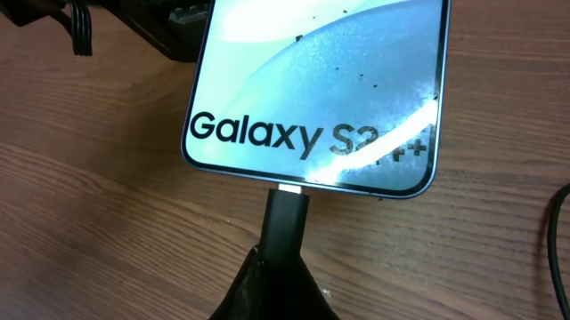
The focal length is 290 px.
How far off is the spot at pixel x=65, y=72 from the spot at pixel x=264, y=88 in millimeters? Just the number.
=> 461
Can you tell how much farther the camera is from the spot at pixel x=91, y=186 than from the spot at pixel x=419, y=20 in millimeters? Just the number.
=> 244
how much further back is the spot at pixel x=118, y=21 compared to the spot at pixel x=201, y=221
Measure in millimeters. Just the number.
=> 154
By what amount is the spot at pixel x=194, y=18 deeper than the spot at pixel x=264, y=88 in millimeters? Just the number.
=> 36
What's the depth of the spot at pixel x=65, y=72 in this frame in millimeters? Just the number.
=> 413
